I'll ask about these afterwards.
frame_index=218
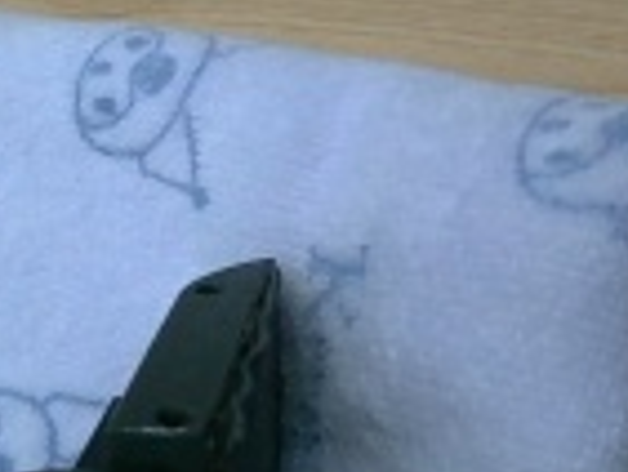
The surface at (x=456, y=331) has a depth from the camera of eight centimetres.
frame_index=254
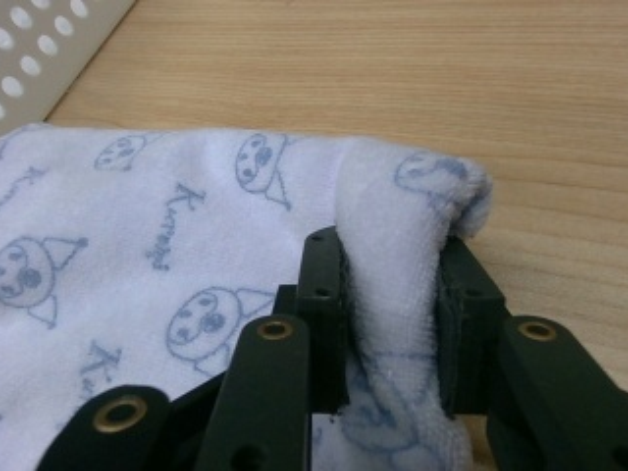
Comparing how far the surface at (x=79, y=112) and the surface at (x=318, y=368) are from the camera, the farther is the surface at (x=79, y=112).
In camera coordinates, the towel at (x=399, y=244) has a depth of eight centimetres.
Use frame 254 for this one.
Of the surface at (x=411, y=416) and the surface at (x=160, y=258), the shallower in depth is the surface at (x=411, y=416).
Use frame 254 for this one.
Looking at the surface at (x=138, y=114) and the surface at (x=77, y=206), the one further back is the surface at (x=138, y=114).
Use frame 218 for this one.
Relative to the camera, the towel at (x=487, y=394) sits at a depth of eight centimetres.
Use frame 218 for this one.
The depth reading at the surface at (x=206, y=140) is eleven centimetres.
